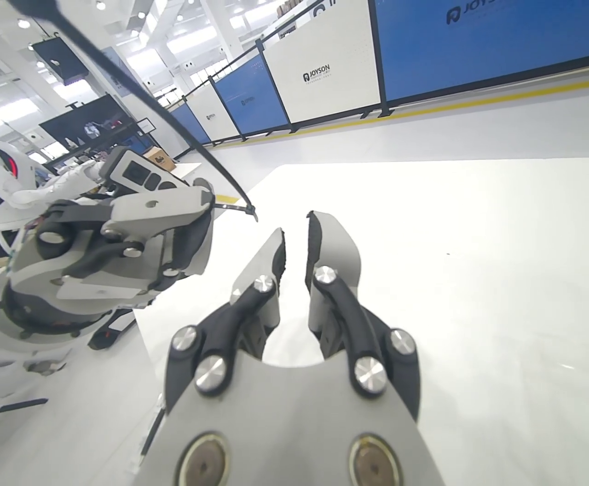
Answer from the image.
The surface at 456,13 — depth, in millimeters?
about 1553 millimeters
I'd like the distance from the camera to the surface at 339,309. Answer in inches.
about 2.9 inches
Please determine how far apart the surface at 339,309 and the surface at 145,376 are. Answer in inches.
about 63.5 inches
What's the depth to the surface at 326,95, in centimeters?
about 254.9 centimeters
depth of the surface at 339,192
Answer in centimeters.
about 45.5 centimeters
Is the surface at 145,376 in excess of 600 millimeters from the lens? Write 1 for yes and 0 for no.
1
